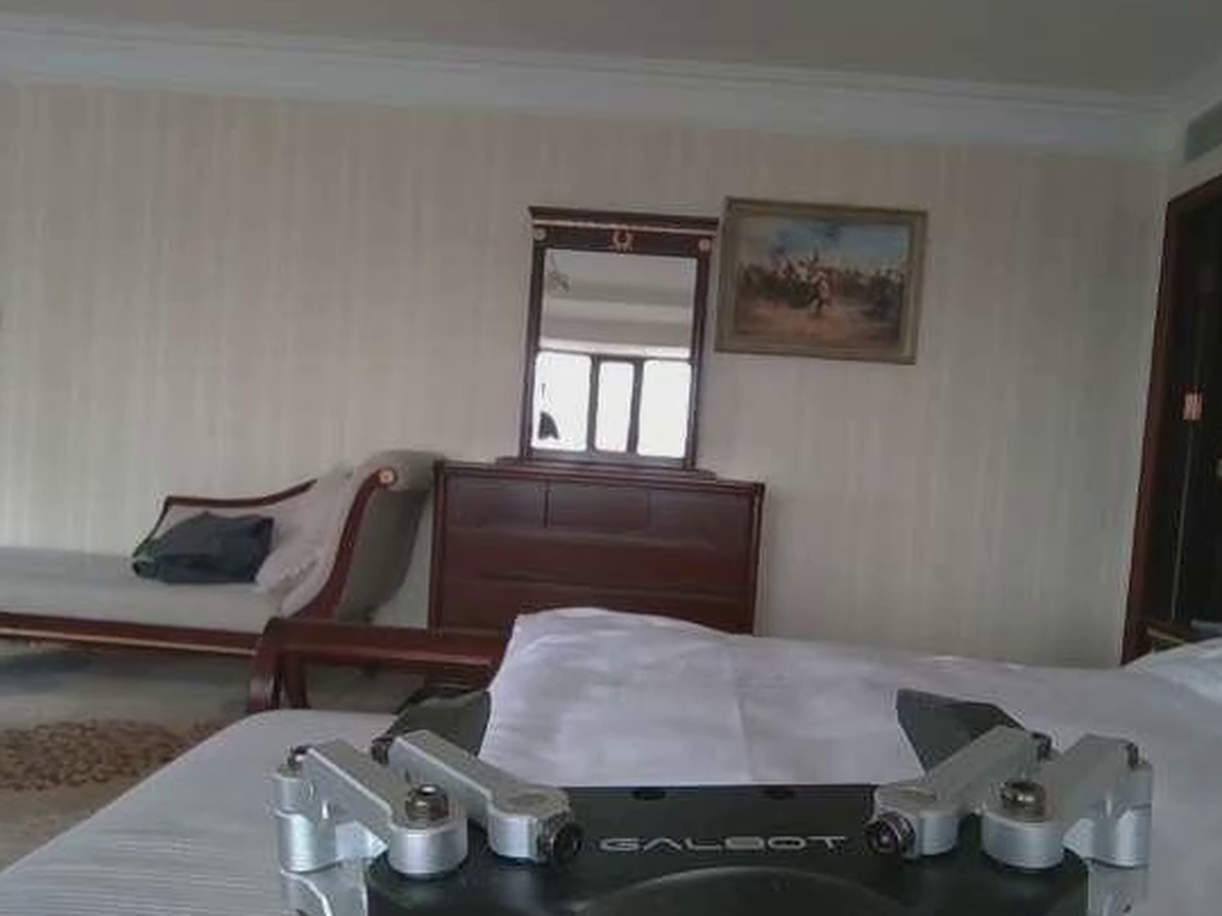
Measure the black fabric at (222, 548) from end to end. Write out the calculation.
Physical size ≈ 45.1 cm
Edge pixels: (139, 548), (268, 548)
Apparent size = 268 - 139 = 129 px
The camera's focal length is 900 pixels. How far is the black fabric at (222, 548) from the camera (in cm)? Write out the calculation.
Depth = focal length × physical size / apparent size = 900 × 45.1 / 129 = 314.7 cm
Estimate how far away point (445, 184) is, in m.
3.59
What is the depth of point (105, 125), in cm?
358.8
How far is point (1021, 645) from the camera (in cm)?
365.9
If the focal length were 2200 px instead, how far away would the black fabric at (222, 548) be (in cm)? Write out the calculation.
Depth = focal length × physical size / apparent size = 2200 × 45.1 / 129 = 769.1 cm
